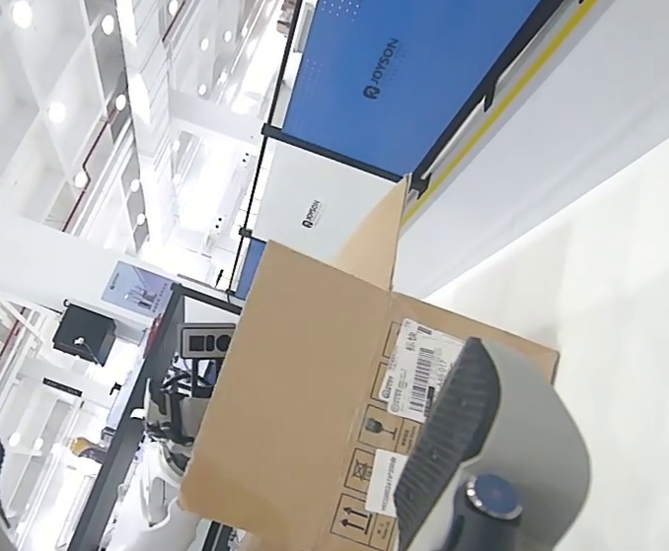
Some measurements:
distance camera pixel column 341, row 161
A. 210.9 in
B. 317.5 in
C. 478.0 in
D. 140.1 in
D. 140.1 in
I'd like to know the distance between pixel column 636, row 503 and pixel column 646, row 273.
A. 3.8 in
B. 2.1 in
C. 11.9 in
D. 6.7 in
D. 6.7 in
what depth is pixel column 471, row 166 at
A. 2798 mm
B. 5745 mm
A. 2798 mm
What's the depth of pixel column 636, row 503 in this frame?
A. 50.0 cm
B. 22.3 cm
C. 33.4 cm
C. 33.4 cm
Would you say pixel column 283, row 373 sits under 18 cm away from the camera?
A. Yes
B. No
B. No
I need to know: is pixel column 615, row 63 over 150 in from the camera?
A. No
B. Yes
A. No
